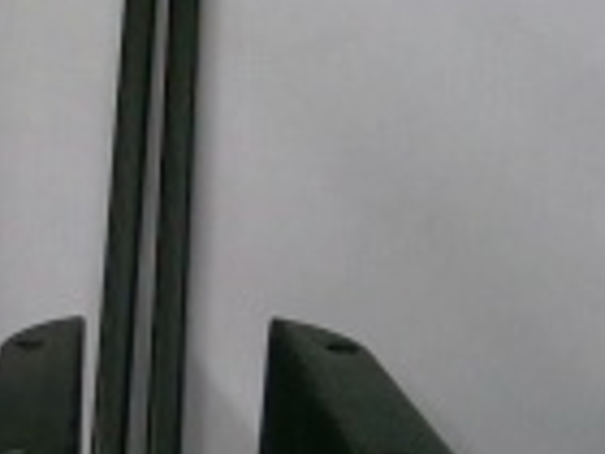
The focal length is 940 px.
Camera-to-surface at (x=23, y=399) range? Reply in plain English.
The surface at (x=23, y=399) sits about 8.2 centimeters away.

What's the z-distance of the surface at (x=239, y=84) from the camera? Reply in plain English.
I'd say 16.5 centimeters.

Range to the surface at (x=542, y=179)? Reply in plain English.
That's 15.6 centimeters.

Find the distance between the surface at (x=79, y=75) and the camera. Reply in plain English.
It's 16.5 centimeters away.

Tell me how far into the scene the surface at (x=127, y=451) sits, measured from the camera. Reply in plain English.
I'd estimate 13.2 centimeters.

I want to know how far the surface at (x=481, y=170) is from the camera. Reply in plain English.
I'd estimate 15.7 centimeters.

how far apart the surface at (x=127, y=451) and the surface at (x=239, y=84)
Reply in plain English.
They're about 6.7 centimeters apart.

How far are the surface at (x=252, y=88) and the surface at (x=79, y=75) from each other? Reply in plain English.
They're about 3.0 centimeters apart.

